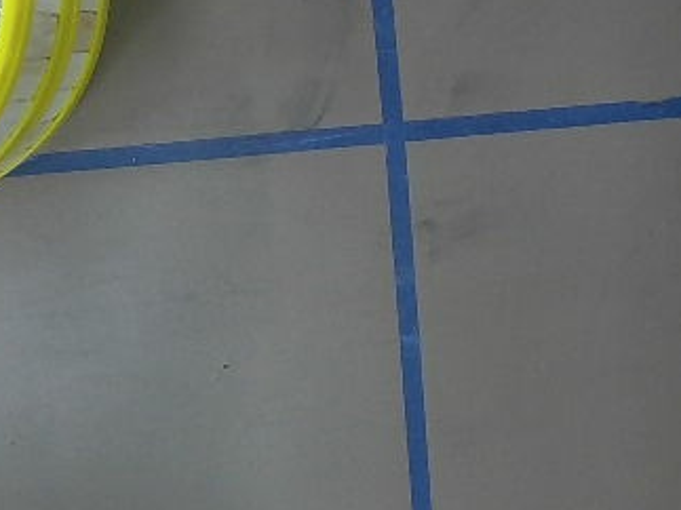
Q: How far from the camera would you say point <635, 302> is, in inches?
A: 19.1 in
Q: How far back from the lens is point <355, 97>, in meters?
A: 0.463 m
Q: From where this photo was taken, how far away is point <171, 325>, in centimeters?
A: 49.0 cm
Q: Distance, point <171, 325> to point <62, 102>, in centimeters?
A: 12.5 cm
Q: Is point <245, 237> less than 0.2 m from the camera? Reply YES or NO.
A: NO
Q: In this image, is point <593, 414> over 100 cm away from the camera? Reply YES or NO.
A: NO
